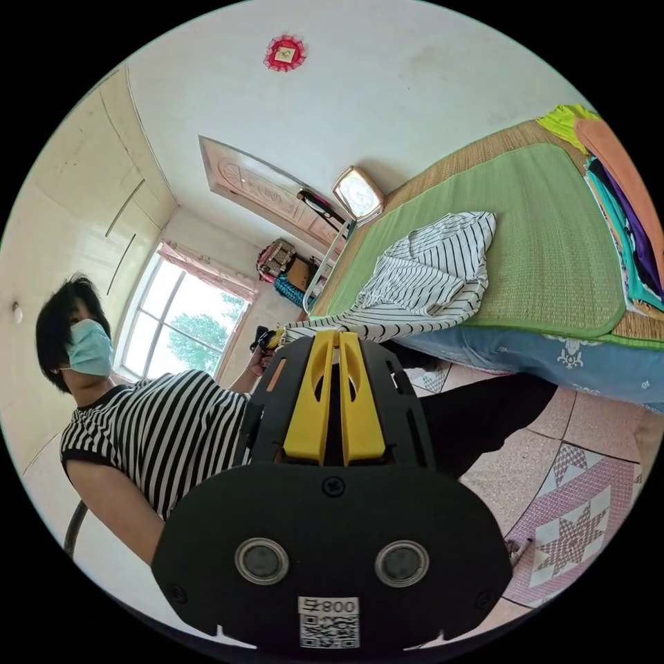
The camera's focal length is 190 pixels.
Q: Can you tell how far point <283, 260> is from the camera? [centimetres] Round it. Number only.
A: 255
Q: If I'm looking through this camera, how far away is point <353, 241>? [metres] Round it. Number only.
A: 1.39
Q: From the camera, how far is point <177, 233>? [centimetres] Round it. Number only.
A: 236
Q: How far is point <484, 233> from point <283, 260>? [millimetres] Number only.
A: 2555
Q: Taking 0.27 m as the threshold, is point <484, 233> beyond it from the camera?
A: Yes
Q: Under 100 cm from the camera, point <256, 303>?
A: No
